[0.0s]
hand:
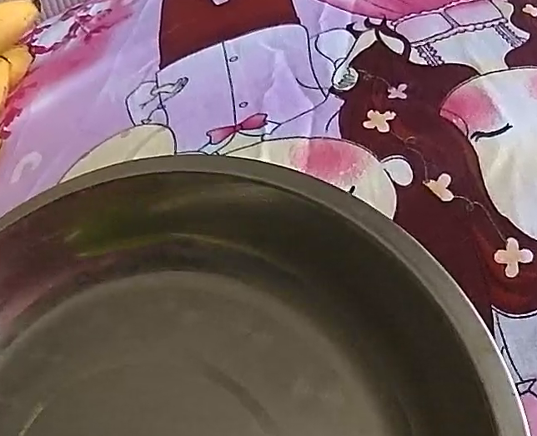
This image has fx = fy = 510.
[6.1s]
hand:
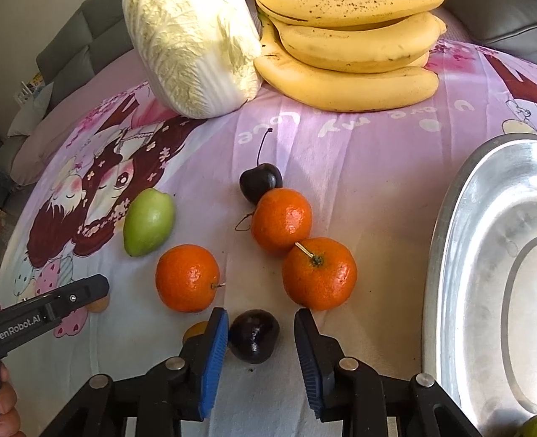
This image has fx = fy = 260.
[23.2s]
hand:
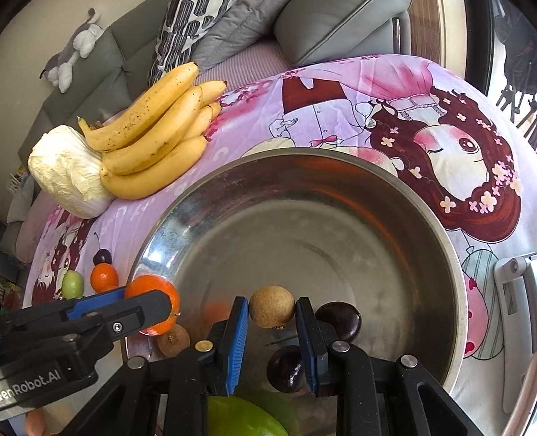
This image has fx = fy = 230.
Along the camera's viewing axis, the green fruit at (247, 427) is three inches out.
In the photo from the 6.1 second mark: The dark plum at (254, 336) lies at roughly four inches from the camera.
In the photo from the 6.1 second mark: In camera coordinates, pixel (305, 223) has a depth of five inches.
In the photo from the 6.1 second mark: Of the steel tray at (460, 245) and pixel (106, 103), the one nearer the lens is the steel tray at (460, 245).
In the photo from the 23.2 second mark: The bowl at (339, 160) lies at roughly six inches from the camera.
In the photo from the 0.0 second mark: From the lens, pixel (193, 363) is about six inches away.
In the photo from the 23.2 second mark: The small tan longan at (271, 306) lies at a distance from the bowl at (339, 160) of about four inches.
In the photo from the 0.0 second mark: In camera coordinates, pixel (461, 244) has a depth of six inches.
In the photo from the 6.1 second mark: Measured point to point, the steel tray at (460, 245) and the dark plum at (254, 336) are four inches apart.
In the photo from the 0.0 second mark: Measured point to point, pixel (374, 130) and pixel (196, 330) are four inches apart.
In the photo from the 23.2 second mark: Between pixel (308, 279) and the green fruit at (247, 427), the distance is four inches.
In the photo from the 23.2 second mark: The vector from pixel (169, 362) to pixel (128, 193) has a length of ten inches.
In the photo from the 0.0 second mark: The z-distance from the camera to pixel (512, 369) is five inches.
